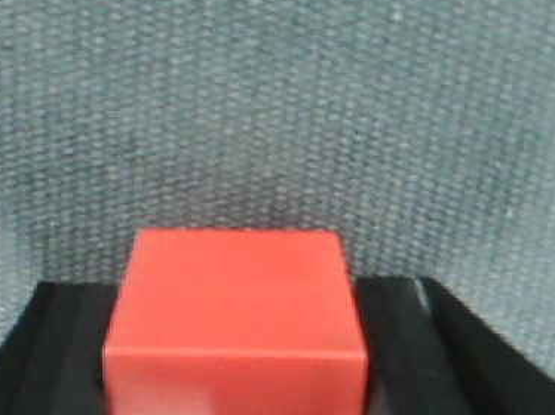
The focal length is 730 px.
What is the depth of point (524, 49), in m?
0.110
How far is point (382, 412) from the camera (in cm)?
8.8
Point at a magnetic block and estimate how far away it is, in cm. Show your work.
Position in the image: (235, 352)
Edge pixels: (104, 370), (365, 370)
Size in pixels = 365 - 104 = 261 px
Physical size ~ 3.3 cm
Depth = focal length * physical size / size in pixels = 730 * 3.3 / 261 = 9.2 cm
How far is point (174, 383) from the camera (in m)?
0.093
